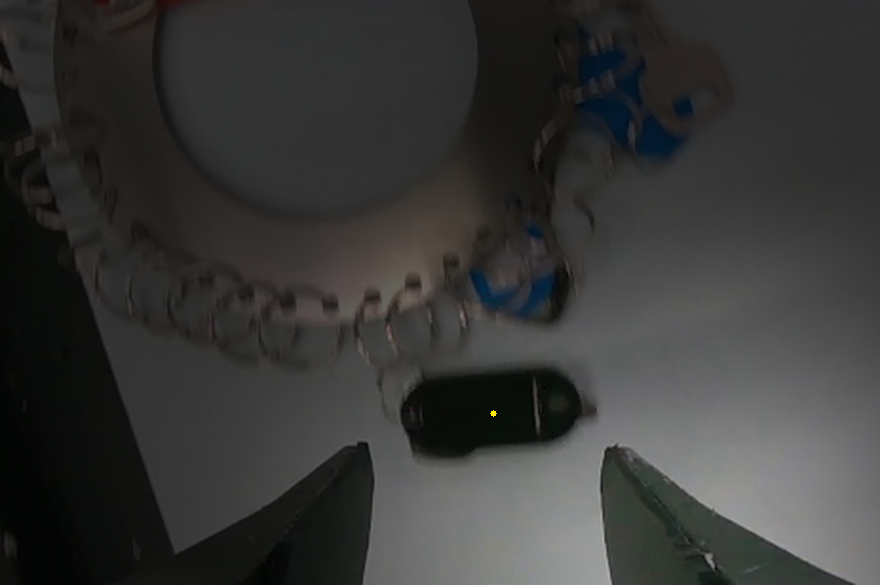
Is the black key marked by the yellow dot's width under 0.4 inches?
no
